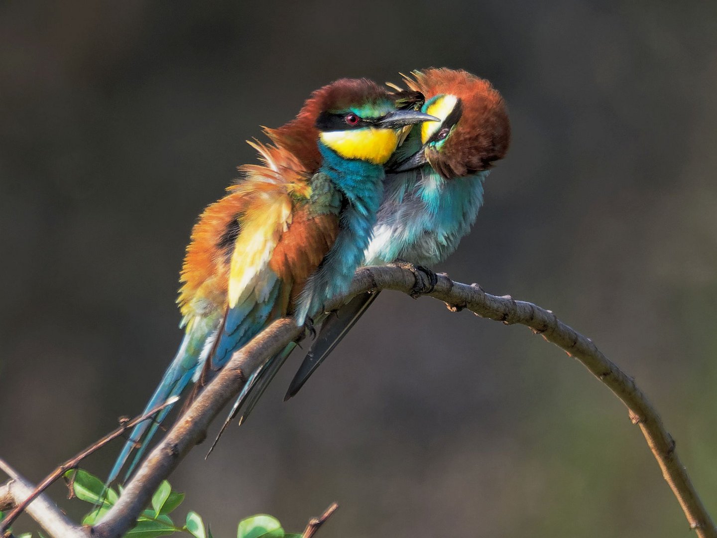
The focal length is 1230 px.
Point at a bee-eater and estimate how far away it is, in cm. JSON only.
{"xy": [283, 234], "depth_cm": 54.1}
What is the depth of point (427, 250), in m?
0.71
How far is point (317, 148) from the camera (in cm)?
56.6
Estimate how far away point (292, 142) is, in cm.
56.3
